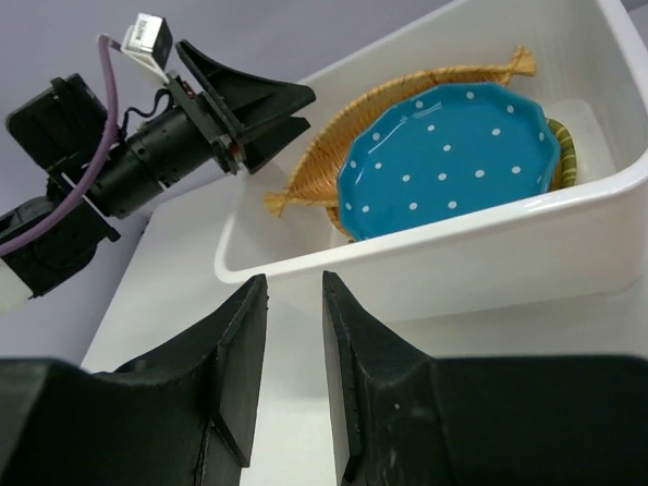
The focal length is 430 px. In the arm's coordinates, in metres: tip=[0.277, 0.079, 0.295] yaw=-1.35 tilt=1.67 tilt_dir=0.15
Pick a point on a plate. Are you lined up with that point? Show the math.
Plate: at (461, 148)
Spot straight below the gripper: (525, 482)
Error right in the picture: about 0.060 m (as if seen from straight overhead; perspective puts the point's pixel left of the landing spot)
Error up in the picture: about 0.243 m
Picture right, in the arm's axes = (cos(yaw), sin(yaw)) = (cos(-1.35), sin(-1.35)) = (0.219, -0.976)
Picture up, in the arm's axes = (-sin(yaw), cos(yaw)) = (0.976, 0.219)
Move = error right * picture right + error up * picture up = 0.060 * (0.219, -0.976) + 0.243 * (0.976, 0.219) = (0.250, -0.005) m
Goal = tip + move = (0.277, 0.079) + (0.250, -0.005) = (0.527, 0.074) m
Length of the move = sqrt(0.250^2 + (-0.005)^2) = 0.250 m
Lined up (within 0.02 m)? 0.250 >= 0.02, so no
